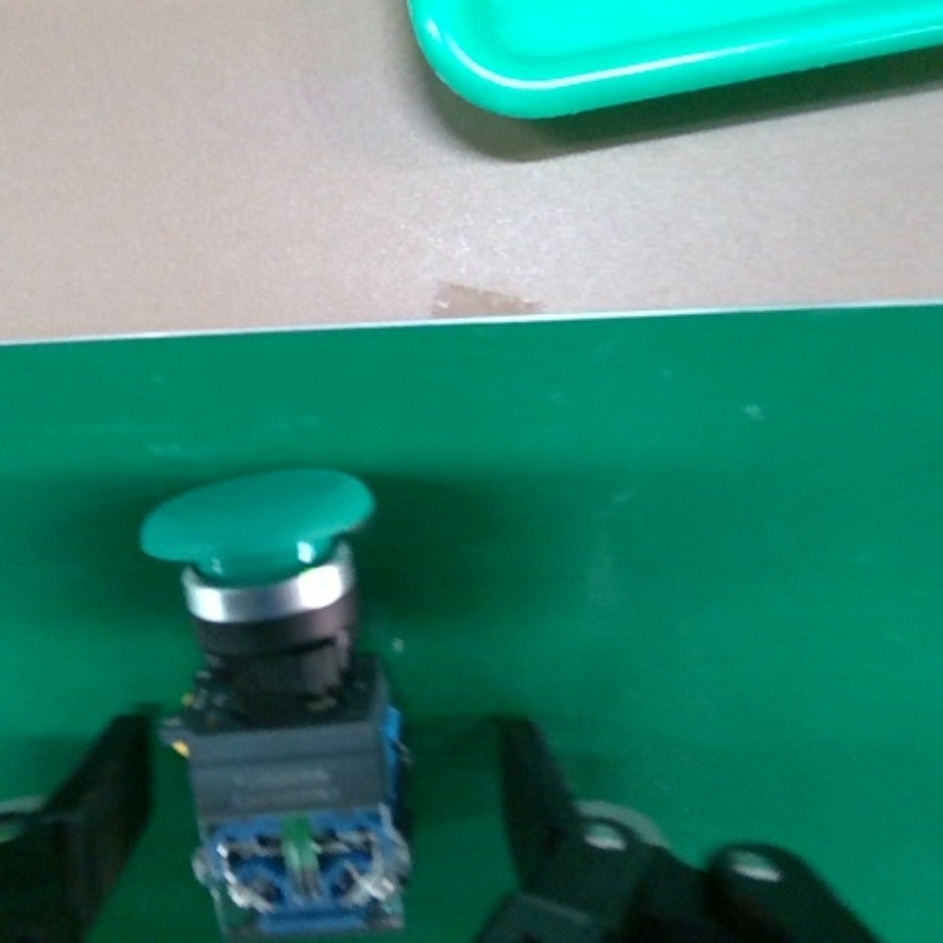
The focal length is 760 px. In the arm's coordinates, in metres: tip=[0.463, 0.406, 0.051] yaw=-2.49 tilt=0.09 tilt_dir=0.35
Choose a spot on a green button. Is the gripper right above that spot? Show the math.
Green button: pixel (256, 529)
Spot straight below the gripper: (332, 751)
Error right in the image ≈ -0.007 m
Error up in the image ≈ 0.054 m
Image right, in the arm's axes = (cos(yaw), sin(yaw)) = (cos(-2.49), sin(-2.49)) = (-0.795, -0.606)
Image up, in the arm's axes = (-sin(yaw), cos(yaw)) = (0.606, -0.795)
Move = error right × image right + error up × image up = -0.007 × (-0.795, -0.606) + 0.054 × (0.606, -0.795) = (0.038, -0.039) m
New position = tip + move = (0.463, 0.406) + (0.038, -0.039) = (0.501, 0.367) m
Distance to move = √(0.038² + (-0.039)²) = 0.054 m
Lined up (within 0.02 m)? 0.054 ≥ 0.02, so no
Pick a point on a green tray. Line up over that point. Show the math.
Green tray: pixel (519, 57)
Spot straight below the gripper: (332, 751)
Error right in the image ≈ 0.043 m
Error up in the image ≈ 0.162 m
Image right, in the arm's axes = (cos(yaw), sin(yaw)) = (cos(-2.49), sin(-2.49)) = (-0.795, -0.606)
Image up, in the arm's axes = (-sin(yaw), cos(yaw)) = (0.606, -0.795)
Move = error right × image right + error up × image up = 0.043 × (-0.795, -0.606) + 0.162 × (0.606, -0.795) = (0.064, -0.155) m
New position = tip + move = (0.463, 0.406) + (0.064, -0.155) = (0.527, 0.251) m
Distance to move = √(0.064² + (-0.155)²) = 0.168 m
Lined up already (within 0.02 m)? 0.168 ≥ 0.02, so no
